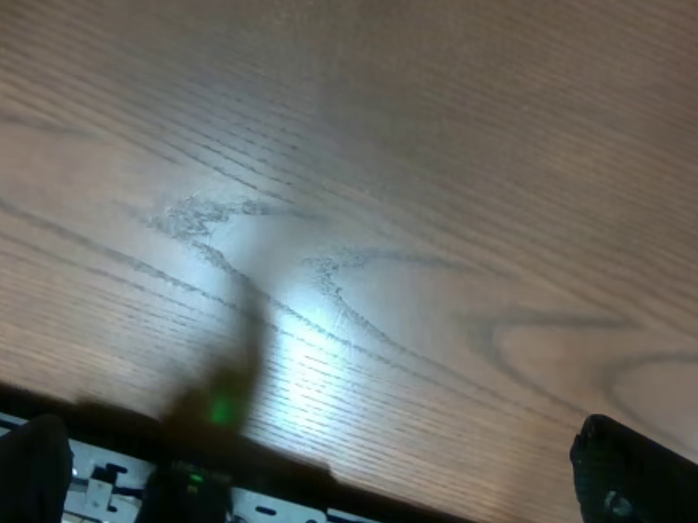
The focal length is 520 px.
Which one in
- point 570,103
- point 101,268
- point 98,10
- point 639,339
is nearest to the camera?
point 98,10

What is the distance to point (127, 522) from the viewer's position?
364 mm

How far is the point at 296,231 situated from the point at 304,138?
0.058 metres

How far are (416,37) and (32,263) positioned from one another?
0.277 meters

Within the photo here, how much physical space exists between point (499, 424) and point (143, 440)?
265 millimetres

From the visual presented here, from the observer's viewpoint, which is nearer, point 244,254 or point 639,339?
point 244,254

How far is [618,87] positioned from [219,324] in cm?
28.2

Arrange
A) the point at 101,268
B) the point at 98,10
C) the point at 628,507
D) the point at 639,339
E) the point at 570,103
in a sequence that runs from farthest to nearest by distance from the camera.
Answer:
the point at 639,339 > the point at 101,268 > the point at 570,103 > the point at 98,10 > the point at 628,507

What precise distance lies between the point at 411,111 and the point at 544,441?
0.265 m

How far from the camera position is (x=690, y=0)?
284 millimetres

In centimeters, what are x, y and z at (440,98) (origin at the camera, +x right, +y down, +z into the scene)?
(5.1, -9.2, 29.9)

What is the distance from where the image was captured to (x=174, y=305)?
1.128 feet

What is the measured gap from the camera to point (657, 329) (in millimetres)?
362

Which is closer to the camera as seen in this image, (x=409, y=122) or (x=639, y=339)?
(x=409, y=122)

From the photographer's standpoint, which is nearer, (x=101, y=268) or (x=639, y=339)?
(x=101, y=268)

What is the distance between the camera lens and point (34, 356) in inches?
14.03

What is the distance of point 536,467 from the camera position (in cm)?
40.7

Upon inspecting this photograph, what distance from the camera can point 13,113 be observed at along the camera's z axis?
0.292 metres

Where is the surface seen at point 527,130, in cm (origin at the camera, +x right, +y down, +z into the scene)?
(10.2, -7.6, 30.7)

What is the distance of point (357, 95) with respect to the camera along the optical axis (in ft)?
0.972

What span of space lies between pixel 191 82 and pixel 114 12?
54 mm

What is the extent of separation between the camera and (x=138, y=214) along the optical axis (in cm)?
31.8

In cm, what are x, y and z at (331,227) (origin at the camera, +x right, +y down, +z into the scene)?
(-1.2, -2.1, 32.6)
